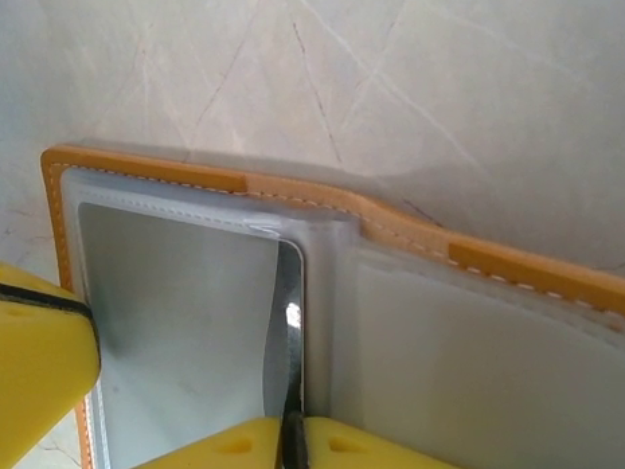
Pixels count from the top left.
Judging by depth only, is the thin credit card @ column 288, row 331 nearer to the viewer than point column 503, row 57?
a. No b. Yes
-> a
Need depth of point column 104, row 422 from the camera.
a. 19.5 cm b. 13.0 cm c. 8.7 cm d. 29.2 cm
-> b
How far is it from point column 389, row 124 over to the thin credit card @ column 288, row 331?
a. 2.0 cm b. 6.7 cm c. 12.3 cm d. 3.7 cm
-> d
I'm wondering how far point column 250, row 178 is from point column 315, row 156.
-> 1.3 cm
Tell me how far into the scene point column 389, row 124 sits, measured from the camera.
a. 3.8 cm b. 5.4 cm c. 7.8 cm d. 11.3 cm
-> c
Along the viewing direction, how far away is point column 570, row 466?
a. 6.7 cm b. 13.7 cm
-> a
